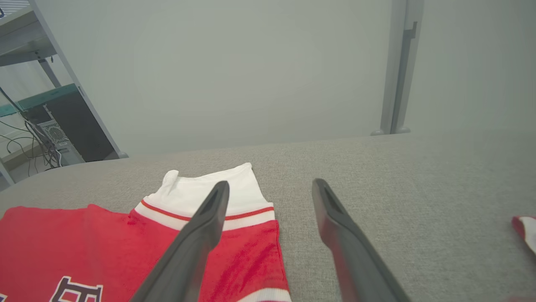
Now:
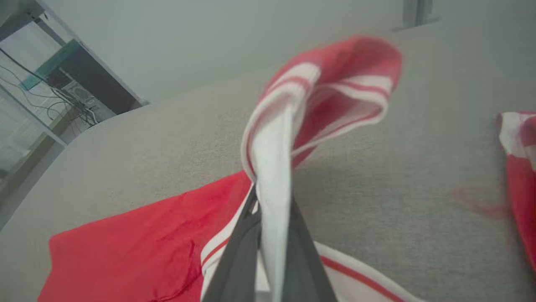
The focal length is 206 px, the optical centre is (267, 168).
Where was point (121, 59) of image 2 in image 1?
[115, 110]
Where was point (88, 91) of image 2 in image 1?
[65, 133]
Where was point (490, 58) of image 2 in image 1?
[483, 166]
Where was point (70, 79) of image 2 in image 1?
[50, 118]
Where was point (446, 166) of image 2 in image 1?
[482, 270]
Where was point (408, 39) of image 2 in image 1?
[401, 140]
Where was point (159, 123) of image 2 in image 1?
[140, 177]
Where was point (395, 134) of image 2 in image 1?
[416, 227]
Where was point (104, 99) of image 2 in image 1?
[79, 144]
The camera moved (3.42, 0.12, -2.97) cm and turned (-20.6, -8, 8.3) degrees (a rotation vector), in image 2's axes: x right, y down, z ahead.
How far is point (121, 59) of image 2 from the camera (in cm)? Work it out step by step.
Match in image 1: (115, 110)
Lens distortion: small
Without the rotation = (115, 110) rotated by (20.6, 8, -8.3) degrees = (124, 52)
Disparity in y = 52 − 59 = -7 px, too small to triangulate
Depth ≈ 66.8 cm
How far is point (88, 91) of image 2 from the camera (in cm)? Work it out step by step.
Match in image 1: (65, 133)
Lens distortion: too large to triangulate
Depth ≈ 110.2 cm
